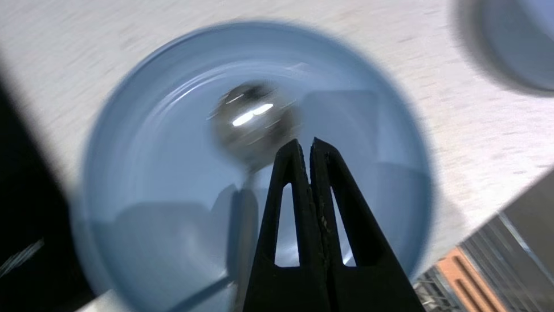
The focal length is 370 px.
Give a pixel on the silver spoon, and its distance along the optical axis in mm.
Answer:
(251,117), 238 mm

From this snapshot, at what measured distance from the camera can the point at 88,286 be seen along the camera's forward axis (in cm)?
21.9

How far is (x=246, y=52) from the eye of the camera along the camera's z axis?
9.62 inches

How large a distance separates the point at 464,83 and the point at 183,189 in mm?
200

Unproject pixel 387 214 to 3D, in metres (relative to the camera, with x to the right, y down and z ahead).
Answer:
(0.066, 0.035, 0.220)

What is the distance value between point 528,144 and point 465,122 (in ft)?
0.141

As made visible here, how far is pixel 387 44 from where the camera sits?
25.9 cm

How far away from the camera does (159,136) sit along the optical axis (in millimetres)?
237

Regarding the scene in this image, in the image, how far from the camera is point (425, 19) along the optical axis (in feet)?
0.868

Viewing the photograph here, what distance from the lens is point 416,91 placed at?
0.250 m

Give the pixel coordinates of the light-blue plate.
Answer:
(155, 189)

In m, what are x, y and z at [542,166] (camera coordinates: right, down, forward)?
(0.172, 0.007, 0.235)

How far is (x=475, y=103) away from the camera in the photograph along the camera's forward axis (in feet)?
0.810

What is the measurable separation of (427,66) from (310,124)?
0.305ft

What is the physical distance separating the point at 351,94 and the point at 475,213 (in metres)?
0.108

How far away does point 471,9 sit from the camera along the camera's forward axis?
26.7 centimetres
